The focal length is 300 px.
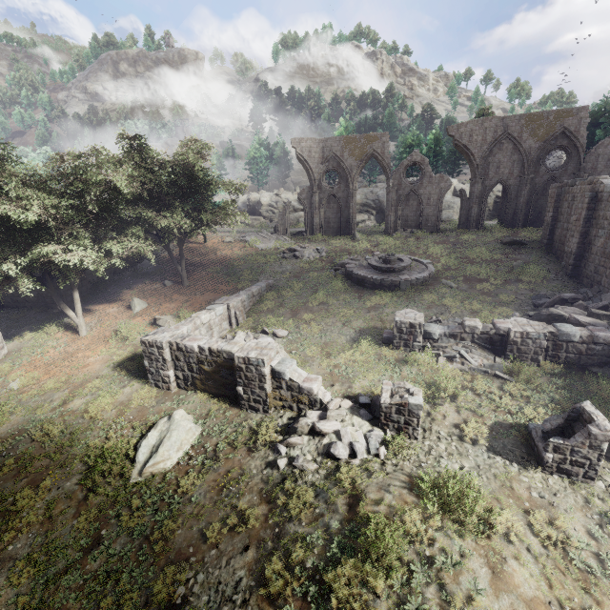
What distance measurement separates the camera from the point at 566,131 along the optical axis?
84.4 feet

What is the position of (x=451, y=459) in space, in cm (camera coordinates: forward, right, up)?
(930, 446, -473)

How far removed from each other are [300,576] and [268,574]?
0.79 m

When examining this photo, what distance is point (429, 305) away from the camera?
59.1 ft

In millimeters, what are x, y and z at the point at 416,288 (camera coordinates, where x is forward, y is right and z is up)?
(20109, 7321, 1100)

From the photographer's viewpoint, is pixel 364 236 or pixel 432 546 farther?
pixel 364 236

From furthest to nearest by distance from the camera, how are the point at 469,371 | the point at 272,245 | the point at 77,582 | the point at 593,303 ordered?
the point at 272,245 > the point at 593,303 > the point at 469,371 > the point at 77,582

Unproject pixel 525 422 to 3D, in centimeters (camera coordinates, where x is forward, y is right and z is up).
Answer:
(1044, 755, -403)

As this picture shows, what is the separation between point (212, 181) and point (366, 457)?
19.1 metres

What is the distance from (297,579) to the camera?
6.59m

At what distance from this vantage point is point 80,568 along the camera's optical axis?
7742 millimetres

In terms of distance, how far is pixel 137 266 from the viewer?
25.9m

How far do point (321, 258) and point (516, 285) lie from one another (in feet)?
46.8

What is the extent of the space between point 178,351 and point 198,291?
1015 cm

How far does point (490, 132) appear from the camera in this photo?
1087 inches

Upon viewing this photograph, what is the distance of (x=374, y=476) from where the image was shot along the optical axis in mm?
8562

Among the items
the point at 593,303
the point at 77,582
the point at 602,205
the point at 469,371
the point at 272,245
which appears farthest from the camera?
the point at 272,245

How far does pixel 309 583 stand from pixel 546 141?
35191 mm

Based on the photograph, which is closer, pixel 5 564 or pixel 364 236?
pixel 5 564

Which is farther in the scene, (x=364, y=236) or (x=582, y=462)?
(x=364, y=236)

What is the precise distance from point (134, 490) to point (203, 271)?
18548mm

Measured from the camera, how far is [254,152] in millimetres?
57531

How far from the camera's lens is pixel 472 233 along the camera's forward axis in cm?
2869
